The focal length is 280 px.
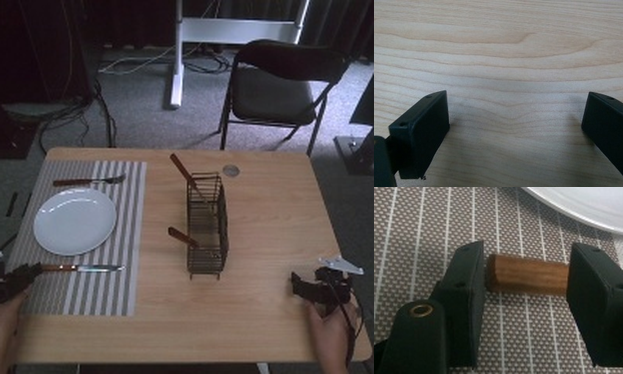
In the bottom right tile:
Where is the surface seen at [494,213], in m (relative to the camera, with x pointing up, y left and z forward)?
(0.035, 0.002, 0.145)

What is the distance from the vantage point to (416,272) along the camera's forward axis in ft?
0.39

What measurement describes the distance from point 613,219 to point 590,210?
0.01 metres

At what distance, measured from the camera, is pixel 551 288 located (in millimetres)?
126

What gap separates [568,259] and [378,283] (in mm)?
94

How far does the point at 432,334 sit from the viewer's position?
0.06m

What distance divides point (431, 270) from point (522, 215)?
0.06 metres

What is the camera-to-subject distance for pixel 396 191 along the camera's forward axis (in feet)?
0.42

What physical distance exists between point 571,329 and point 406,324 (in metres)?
0.09

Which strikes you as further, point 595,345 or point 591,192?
point 591,192

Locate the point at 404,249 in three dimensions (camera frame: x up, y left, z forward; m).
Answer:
(0.013, 0.040, 0.119)

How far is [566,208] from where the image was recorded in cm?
14.0

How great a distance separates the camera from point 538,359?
0.399 feet

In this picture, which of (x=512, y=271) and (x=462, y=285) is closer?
(x=462, y=285)

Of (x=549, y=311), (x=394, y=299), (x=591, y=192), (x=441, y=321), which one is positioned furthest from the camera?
(x=591, y=192)

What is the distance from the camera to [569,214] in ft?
0.46

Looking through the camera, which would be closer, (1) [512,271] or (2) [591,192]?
(1) [512,271]

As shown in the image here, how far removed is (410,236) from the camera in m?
0.12

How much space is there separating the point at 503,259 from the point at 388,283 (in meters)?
0.05

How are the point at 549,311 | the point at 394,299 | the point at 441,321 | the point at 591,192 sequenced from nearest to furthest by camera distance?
the point at 441,321 < the point at 394,299 < the point at 549,311 < the point at 591,192

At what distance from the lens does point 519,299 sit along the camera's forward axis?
0.425 ft

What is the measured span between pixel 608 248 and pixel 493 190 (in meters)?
0.08

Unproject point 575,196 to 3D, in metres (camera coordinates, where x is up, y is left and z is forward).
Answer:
(0.051, -0.047, 0.165)
